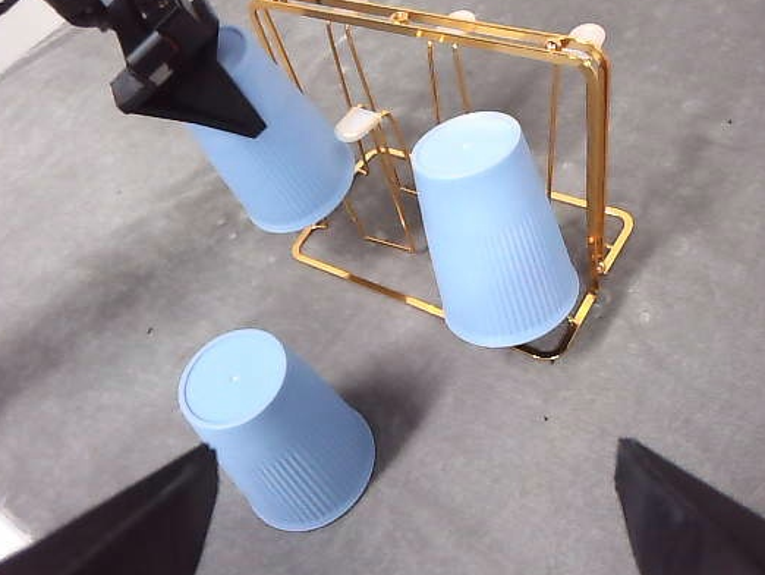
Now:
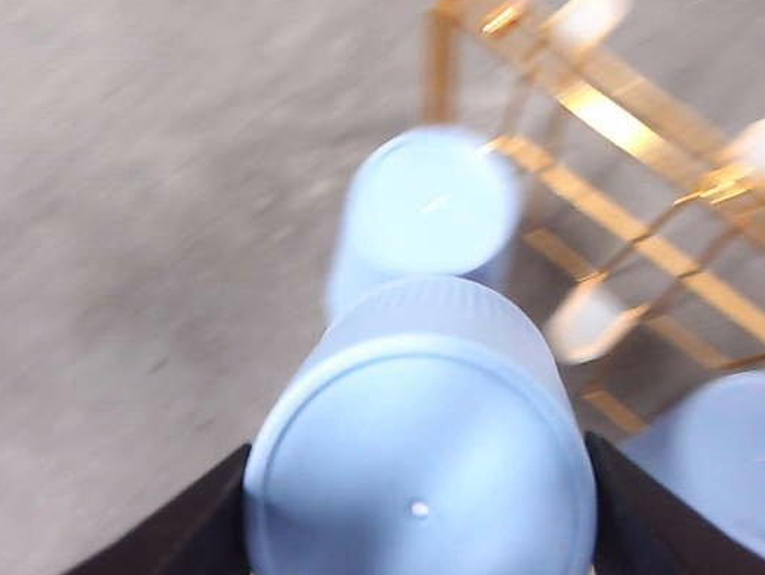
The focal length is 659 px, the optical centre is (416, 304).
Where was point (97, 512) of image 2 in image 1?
[106, 427]
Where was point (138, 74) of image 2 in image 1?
[138, 176]
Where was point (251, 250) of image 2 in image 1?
[212, 249]
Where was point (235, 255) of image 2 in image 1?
[201, 255]
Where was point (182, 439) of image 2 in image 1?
[166, 369]
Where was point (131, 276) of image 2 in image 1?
[132, 284]
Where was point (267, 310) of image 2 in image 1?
[224, 279]
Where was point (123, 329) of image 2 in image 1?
[126, 314]
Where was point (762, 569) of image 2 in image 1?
on the gripper
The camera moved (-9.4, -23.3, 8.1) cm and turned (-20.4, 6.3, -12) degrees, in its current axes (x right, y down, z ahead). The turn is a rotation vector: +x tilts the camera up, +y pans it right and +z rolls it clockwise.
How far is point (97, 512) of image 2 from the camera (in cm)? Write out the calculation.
In image 1: (106, 427)
Lens distortion: small
Corrected for the turn = (106, 427) rotated by (20.4, -6.3, 12) degrees = (11, 110)
Parallax in y = 110 - 512 = -402 px
Pixels from centre = 110 - 304 = -194 px
Depth = (focal length * move down - pixels from centre * move ahead) / parallax = (659 * (-23.3) - (-194) * 8.1) / (-402) = (-15354.7 - (-1571.4)) / (-402) = -13783.3 / (-402) = 34.3 cm
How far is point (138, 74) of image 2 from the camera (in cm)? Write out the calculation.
In image 1: (138, 176)
Lens distortion: small
Corrected for the turn = (138, 176) rotated by (20.4, -6.3, 12) degrees = (59, -196)
Parallax in y = -196 - 74 = -270 px
Pixels from centre = -196 - 304 = -500 px
Depth = (focal length * move down - pixels from centre * move ahead) / parallax = (659 * (-23.3) - (-500) * 8.1) / (-270) = (-15354.7 - (-4050)) / (-270) = -11304.7 / (-270) = 41.9 cm
